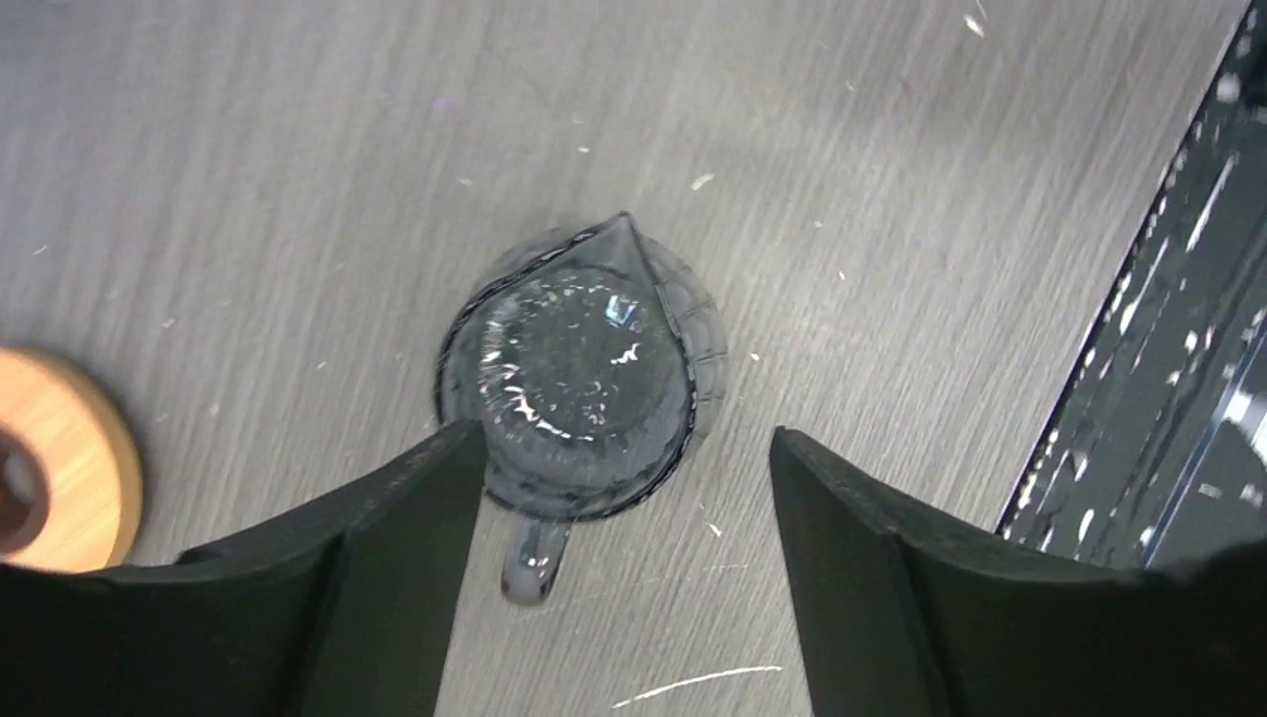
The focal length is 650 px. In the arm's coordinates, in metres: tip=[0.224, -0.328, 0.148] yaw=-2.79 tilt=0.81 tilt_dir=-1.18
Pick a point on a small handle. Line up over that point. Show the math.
Small handle: pixel (529, 571)
Going straight down, the gripper lands at: (641, 384)
Gap right in the image ≈ -0.033 m
Gap up in the image ≈ -0.053 m
Image right, in the arm's axes = (cos(yaw), sin(yaw)) = (cos(-2.79), sin(-2.79)) = (-0.939, -0.344)
Image up, in the arm's axes = (-sin(yaw), cos(yaw)) = (0.344, -0.939)
Move = gap right × image right + gap up × image up = -0.033 × (-0.939, -0.344) + (-0.053) × (0.344, -0.939) = (0.013, 0.061) m
Target = tip + move = (0.224, -0.328) + (0.013, 0.061) = (0.237, -0.267) m
Length of the move = √(0.013² + 0.061²) = 0.062 m
Lined up before the move (within 0.02 m)? 0.062 ≥ 0.02, so no
